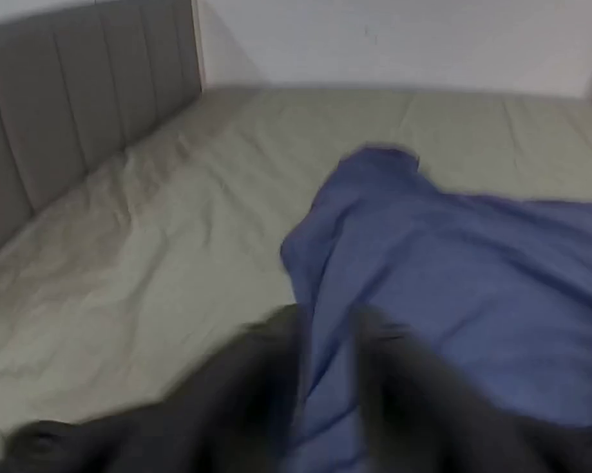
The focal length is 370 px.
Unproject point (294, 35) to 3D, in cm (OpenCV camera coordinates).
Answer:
(-1.3, -64.2, 104.7)

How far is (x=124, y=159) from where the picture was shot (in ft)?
2.419

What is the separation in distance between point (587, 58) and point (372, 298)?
1188 millimetres

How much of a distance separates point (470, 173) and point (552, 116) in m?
0.486

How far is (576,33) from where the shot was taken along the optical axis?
0.822m

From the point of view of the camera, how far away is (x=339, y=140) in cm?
74.9

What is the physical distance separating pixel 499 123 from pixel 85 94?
96.3cm

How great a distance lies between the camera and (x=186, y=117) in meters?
0.930

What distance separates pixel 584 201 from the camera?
503 mm

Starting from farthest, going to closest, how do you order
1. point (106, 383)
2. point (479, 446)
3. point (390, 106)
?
point (390, 106) → point (106, 383) → point (479, 446)

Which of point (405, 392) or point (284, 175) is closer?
point (405, 392)

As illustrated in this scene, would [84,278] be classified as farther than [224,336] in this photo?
Yes

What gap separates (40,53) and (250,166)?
456mm

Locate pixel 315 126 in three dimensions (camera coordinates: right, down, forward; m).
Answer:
(0.045, -0.254, 0.818)

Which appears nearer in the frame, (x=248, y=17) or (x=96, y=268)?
(x=96, y=268)

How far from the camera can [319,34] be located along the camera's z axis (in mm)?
1031

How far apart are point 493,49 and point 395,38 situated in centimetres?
33.1

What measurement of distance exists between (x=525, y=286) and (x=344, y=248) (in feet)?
0.769

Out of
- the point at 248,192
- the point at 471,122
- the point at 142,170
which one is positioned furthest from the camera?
the point at 471,122

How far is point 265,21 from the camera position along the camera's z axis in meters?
1.036

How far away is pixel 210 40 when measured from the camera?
1.112 metres

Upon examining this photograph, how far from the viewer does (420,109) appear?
2.901 ft

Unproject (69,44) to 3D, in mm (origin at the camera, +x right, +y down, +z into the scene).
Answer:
(-459, -343, 562)
